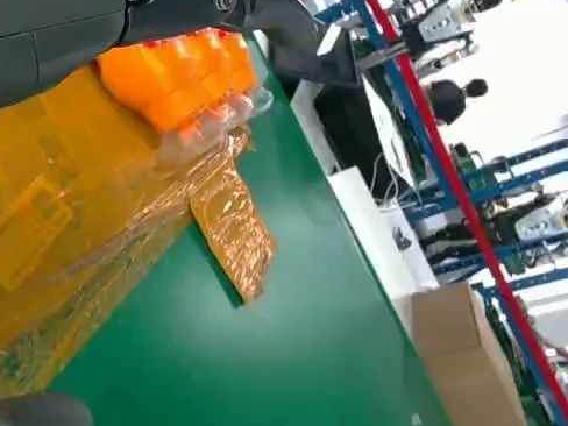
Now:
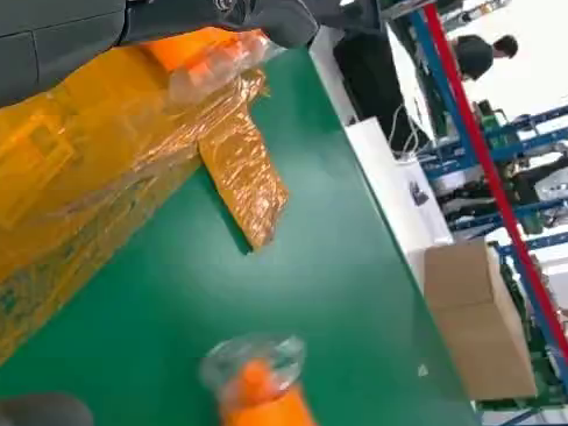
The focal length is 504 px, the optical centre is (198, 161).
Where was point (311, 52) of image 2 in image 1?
[293, 105]
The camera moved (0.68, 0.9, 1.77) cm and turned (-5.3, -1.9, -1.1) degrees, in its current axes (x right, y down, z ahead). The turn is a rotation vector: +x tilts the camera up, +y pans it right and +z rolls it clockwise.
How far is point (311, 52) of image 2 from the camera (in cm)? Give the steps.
In image 1: (293, 105)
Lens distortion: small
Without the rotation = (293, 105) rotated by (5.3, 1.9, 1.1) degrees = (313, 59)
Disparity in y = 59 - 52 = 7 px, too small to triangulate
Depth by eye ~ 91.9 cm
